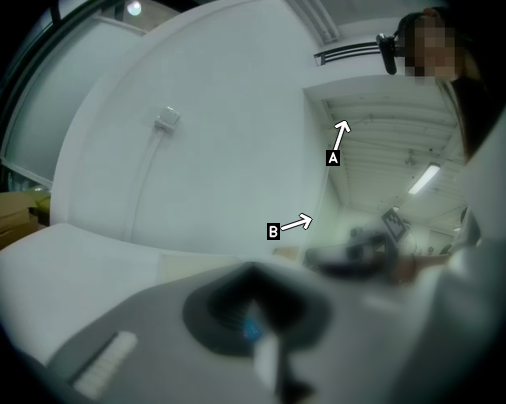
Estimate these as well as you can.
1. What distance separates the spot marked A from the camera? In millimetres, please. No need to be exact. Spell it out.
One thousand four hundred sixty-eight millimetres.
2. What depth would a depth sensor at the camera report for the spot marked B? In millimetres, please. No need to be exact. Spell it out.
One thousand six hundred thirty-three millimetres.
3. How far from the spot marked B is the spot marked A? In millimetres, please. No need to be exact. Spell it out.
One thousand six hundred forty-five millimetres.
